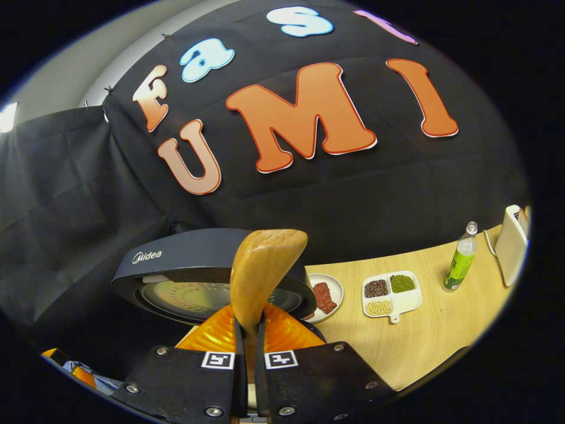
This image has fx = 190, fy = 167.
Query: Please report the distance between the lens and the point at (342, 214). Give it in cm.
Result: 57.8 cm
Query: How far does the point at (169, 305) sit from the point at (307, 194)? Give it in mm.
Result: 497 mm
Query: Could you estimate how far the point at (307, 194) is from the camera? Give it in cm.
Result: 58.2 cm
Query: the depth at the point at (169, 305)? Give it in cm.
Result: 19.4 cm
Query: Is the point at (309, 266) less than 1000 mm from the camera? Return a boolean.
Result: true
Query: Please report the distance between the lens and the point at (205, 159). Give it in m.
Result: 0.636 m
